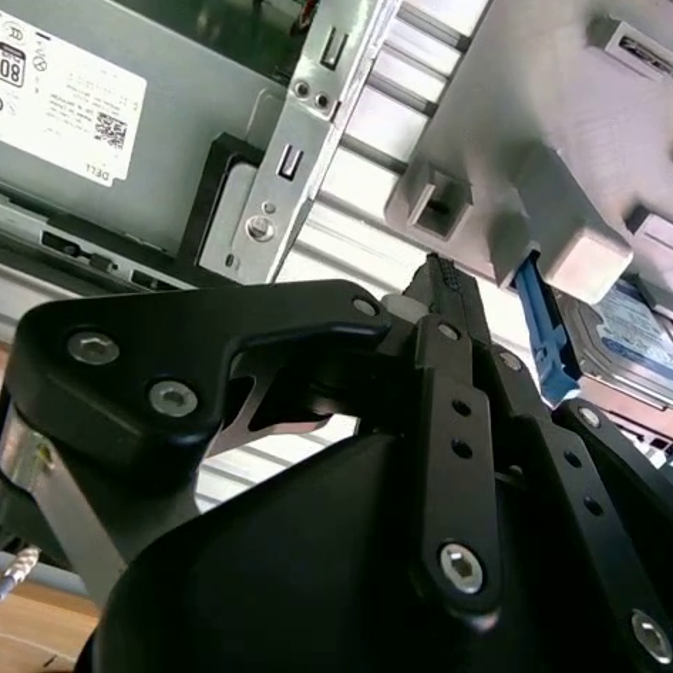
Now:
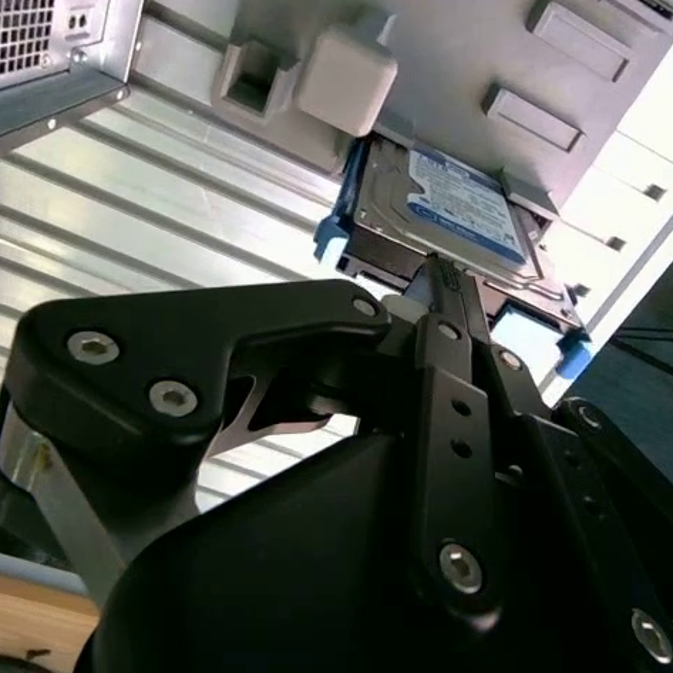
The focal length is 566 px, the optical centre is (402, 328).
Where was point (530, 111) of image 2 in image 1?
[672, 231]
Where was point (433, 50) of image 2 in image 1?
[590, 179]
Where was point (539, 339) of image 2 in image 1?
out of view
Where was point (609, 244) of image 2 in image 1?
out of view
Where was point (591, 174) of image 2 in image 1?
out of view
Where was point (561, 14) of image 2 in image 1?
out of view
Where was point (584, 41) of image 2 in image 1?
out of view
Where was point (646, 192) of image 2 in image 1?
out of view
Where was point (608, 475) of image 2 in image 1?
on the gripper
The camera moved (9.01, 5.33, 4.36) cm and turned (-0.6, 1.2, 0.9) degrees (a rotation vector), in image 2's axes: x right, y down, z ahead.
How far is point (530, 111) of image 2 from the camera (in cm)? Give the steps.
In image 1: (672, 231)
Lens distortion: small
Without the rotation = (672, 231) rotated by (0.6, -1.2, -0.9) degrees = (656, 222)
Shift in x = 656 - 530 = 126 px
Pixels from centre = 656 - 402 = 254 px
Depth = (focal length * move right - pixels from centre * move ahead) / shift = (566 * 9.01 - 254 * 4.36) / 126 = (5099.66 - 1107.44) / 126 = 3992.22 / 126 = 31.7 cm
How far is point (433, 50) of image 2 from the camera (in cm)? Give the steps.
In image 1: (590, 179)
Lens distortion: small
Without the rotation = (590, 179) rotated by (0.6, -1.2, -0.9) degrees = (575, 171)
Shift in x = 575 - 433 = 142 px
Pixels from centre = 575 - 402 = 173 px
Depth = (focal length * move right - pixels from centre * move ahead) / shift = (566 * 9.01 - 173 * 4.36) / 142 = (5099.66 - 754.28) / 142 = 4345.38 / 142 = 30.6 cm
